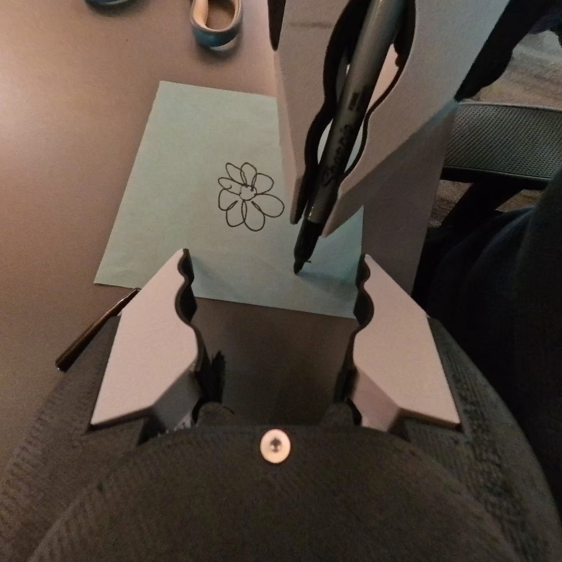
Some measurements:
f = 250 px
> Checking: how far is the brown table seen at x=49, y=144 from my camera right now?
The camera is 16.2 cm from the brown table seen at x=49, y=144.
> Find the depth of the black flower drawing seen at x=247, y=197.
Estimated at 16.0 cm.
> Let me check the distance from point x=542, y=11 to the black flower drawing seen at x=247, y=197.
approx 13.3 cm
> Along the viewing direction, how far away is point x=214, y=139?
17.0 cm from the camera.
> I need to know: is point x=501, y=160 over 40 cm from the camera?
no
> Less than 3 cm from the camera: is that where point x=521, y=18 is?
no
